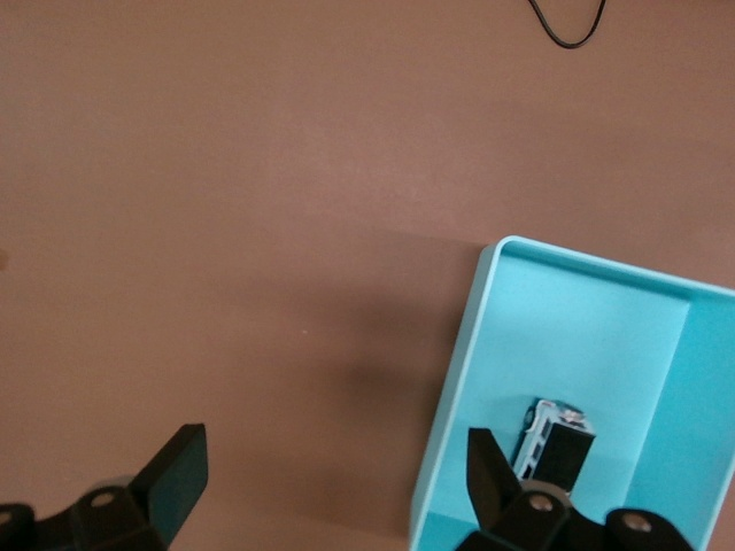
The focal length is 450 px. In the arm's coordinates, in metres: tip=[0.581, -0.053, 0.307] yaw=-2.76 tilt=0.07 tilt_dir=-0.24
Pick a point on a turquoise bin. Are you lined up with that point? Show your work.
Turquoise bin: at (621, 341)
Spot straight below the gripper: (373, 312)
Gap right in the picture ≈ 0.258 m
Gap up in the picture ≈ -0.034 m
Picture right, in the arm's axes = (cos(yaw), sin(yaw)) = (cos(-2.76), sin(-2.76)) = (-0.928, -0.372)
Picture up, in the arm's axes = (-sin(yaw), cos(yaw)) = (0.372, -0.928)
Move = gap right × picture right + gap up × picture up = 0.258 × (-0.928, -0.372) + (-0.034) × (0.372, -0.928) = (-0.252, -0.064) m
New position = tip + move = (0.581, -0.053) + (-0.252, -0.064) = (0.329, -0.117) m
Distance to move = √((-0.252)² + (-0.064)²) = 0.260 m
Lined up (within 0.02 m)? 0.260 ≥ 0.02, so no
